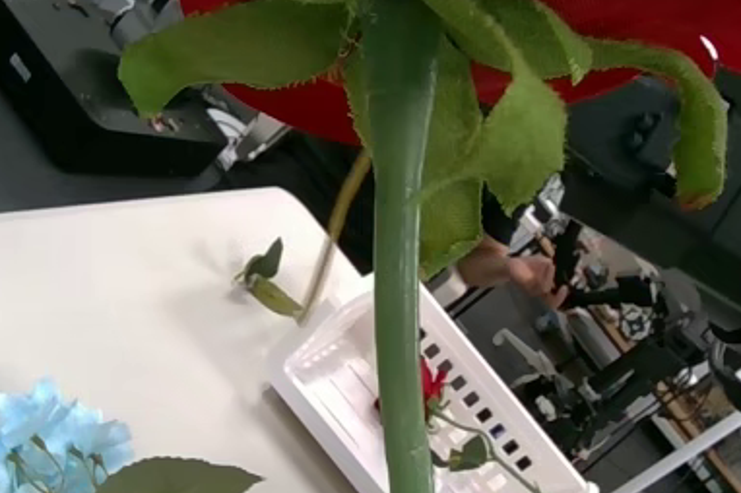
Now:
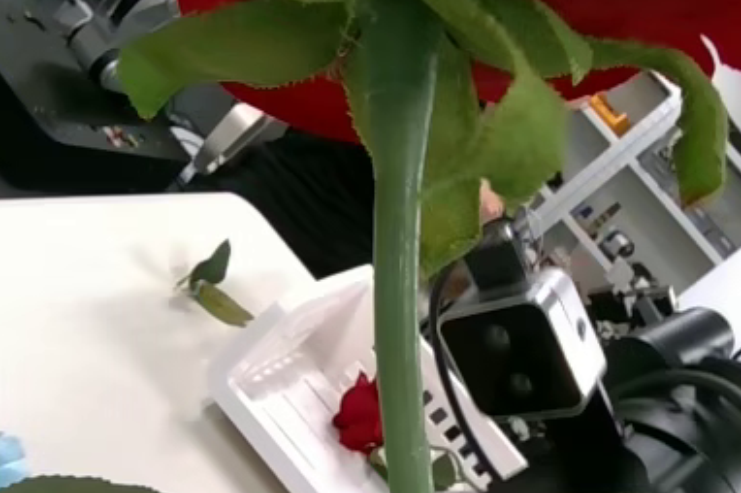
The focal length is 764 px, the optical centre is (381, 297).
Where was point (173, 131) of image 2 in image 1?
[210, 113]
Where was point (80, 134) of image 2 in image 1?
[124, 120]
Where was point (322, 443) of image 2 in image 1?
[366, 424]
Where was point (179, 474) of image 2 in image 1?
[245, 453]
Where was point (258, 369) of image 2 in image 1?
[308, 356]
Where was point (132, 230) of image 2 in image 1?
[193, 228]
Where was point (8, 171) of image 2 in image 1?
[58, 157]
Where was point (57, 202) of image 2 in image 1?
[128, 205]
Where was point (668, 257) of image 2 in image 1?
hidden
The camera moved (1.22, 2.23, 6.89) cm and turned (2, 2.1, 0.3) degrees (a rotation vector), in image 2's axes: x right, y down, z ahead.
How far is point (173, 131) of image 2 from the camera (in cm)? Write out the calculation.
Same point in image 1: (210, 113)
Lens distortion: small
Without the rotation = (210, 113) rotated by (-2, -2.1, -0.3) degrees = (181, 140)
Disparity in y = 140 - 131 = 9 px, too small to triangulate
Depth by eye ~ 270.3 cm
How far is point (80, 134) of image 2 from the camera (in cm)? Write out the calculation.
Same point in image 1: (124, 120)
Lens distortion: small
Without the rotation = (124, 120) rotated by (-2, -2.1, -0.3) degrees = (94, 147)
Disparity in x = 94 - 80 = 14 px
Pixels from centre = 94 - 381 = -287 px
Depth = (focal length * move right - pixels from centre * move ahead) / disparity = (764 * 1.22 - (-287) * 6.89) / 14 = (932.08 - (-1977.43)) / 14 = 2909.51 / 14 = 207.8 cm
